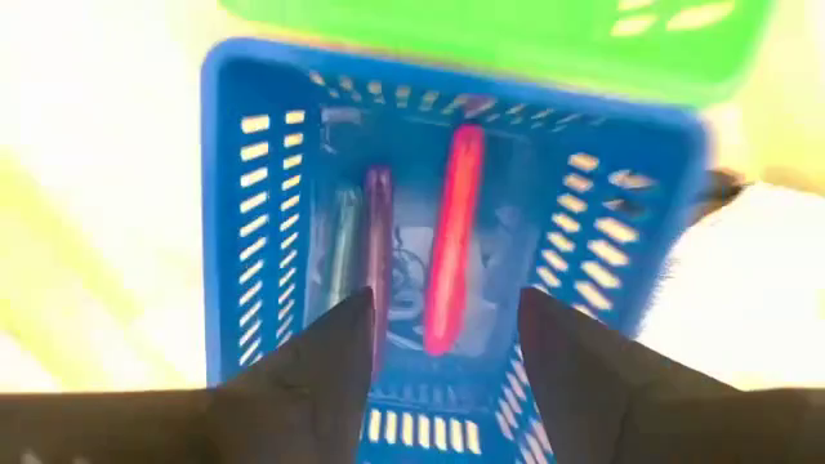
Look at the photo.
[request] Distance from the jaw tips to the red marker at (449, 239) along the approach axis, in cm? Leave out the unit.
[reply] 4.6
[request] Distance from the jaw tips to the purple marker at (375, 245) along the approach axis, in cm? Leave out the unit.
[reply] 4.9
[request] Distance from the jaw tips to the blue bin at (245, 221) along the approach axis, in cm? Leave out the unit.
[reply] 1.0
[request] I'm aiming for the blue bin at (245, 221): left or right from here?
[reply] left
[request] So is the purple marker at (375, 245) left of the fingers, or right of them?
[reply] left
